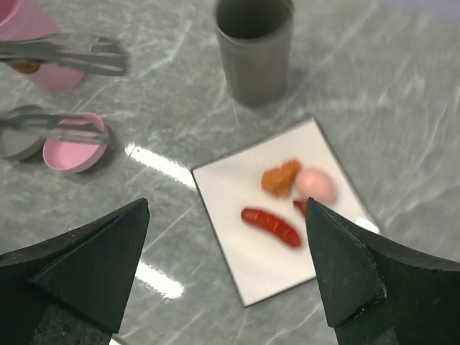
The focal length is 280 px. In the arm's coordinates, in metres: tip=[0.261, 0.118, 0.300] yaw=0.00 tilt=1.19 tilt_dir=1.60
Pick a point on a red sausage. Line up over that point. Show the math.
Red sausage: pixel (256, 217)
Where the gripper would land: (249, 241)
Offset right in the picture ≈ 0.010 m
Offset up in the picture ≈ 0.032 m
Picture right, in the arm's axes = (cos(yaw), sin(yaw)) = (cos(0.00), sin(0.00)) = (1.000, 0.000)
Picture up, in the arm's axes = (-sin(yaw), cos(yaw)) = (0.000, 1.000)
Move = offset right * picture right + offset up * picture up = 0.010 * (1.000, 0.000) + 0.032 * (0.000, 1.000) = (0.010, 0.032) m
Goal = tip + move = (0.261, 0.118) + (0.010, 0.032) = (0.271, 0.150) m
Length of the move = sqrt(0.010^2 + 0.032^2) = 0.034 m
Already lined up (within 0.02 m)? 0.034 >= 0.02, so no
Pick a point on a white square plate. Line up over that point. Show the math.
White square plate: pixel (266, 267)
Where the gripper would land: (249, 241)
Offset right in the picture ≈ 0.023 m
Offset up in the picture ≈ -0.036 m
Picture right, in the arm's axes = (cos(yaw), sin(yaw)) = (cos(0.00), sin(0.00)) = (1.000, 0.000)
Picture up, in the arm's axes = (-sin(yaw), cos(yaw)) = (0.000, 1.000)
Move = offset right * picture right + offset up * picture up = 0.023 * (1.000, 0.000) + (-0.036) * (0.000, 1.000) = (0.023, -0.036) m
Goal = tip + move = (0.261, 0.118) + (0.023, -0.036) = (0.284, 0.082) m
Length of the move = sqrt(0.023^2 + (-0.036)^2) = 0.043 m
Already lined up (within 0.02 m)? 0.043 >= 0.02, so no
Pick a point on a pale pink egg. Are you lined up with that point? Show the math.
Pale pink egg: pixel (313, 183)
Where the gripper would land: (249, 241)
Offset right in the picture ≈ 0.091 m
Offset up in the picture ≈ 0.076 m
Picture right, in the arm's axes = (cos(yaw), sin(yaw)) = (cos(0.00), sin(0.00)) = (1.000, 0.000)
Picture up, in the arm's axes = (-sin(yaw), cos(yaw)) = (0.000, 1.000)
Move = offset right * picture right + offset up * picture up = 0.091 * (1.000, 0.000) + 0.076 * (0.000, 1.000) = (0.091, 0.076) m
Goal = tip + move = (0.261, 0.118) + (0.091, 0.076) = (0.352, 0.194) m
Length of the move = sqrt(0.091^2 + 0.076^2) = 0.119 m
Lined up (within 0.02 m)? 0.119 >= 0.02, so no
